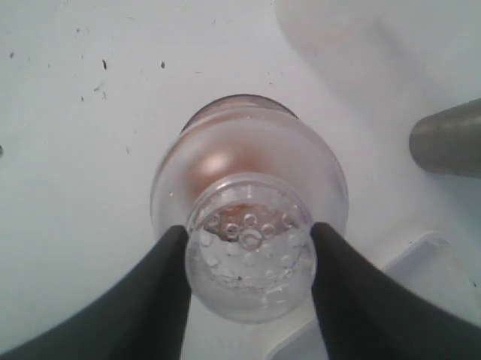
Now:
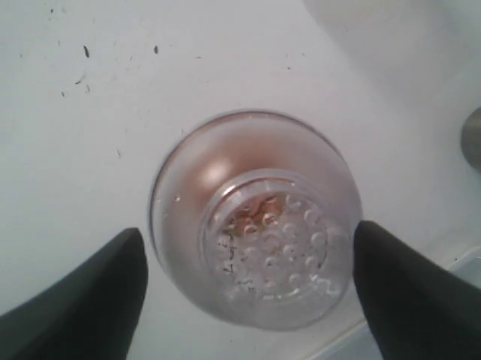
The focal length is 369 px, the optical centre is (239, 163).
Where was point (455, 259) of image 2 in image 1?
[410, 243]
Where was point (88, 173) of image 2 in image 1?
[100, 166]
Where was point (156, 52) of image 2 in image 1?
[163, 67]
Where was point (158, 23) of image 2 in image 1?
[164, 44]
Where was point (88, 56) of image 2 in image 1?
[106, 68]
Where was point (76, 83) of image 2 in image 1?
[94, 90]
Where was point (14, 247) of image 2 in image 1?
[31, 231]
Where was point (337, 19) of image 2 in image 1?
[308, 46]
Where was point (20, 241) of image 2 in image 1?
[37, 225]
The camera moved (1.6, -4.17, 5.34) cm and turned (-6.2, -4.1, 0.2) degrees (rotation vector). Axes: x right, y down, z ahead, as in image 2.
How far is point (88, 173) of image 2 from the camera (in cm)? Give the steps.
Match in image 1: (100, 166)
Lens distortion: small
With the camera's turn undone = (100, 166) rotated by (6.2, 4.1, -0.2) degrees = (129, 127)
Disparity in y = 127 - 173 = -46 px
Pixels from centre = 127 - 163 = -36 px
Depth = (focal length · move down - pixels from centre · move ahead) / disparity = (369 · (-4.17) - (-36) · 5.34) / (-46) = (-1538.73 - (-192.24)) / (-46) = -1346.49 / (-46) = 29.3 cm
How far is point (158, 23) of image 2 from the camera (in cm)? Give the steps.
Match in image 1: (164, 44)
Lens distortion: small
With the camera's turn undone = (164, 44) rotated by (6.2, 4.1, -0.2) degrees = (188, 0)
Disparity in x = 188 - 158 = 30 px
Pixels from centre = 188 - 239 = -51 px
Depth = (focal length · move right - pixels from centre · move ahead) / disparity = (369 · 1.6 - (-51) · 5.34) / 30 = (590.4 - (-272.34)) / 30 = 862.74 / 30 = 28.8 cm
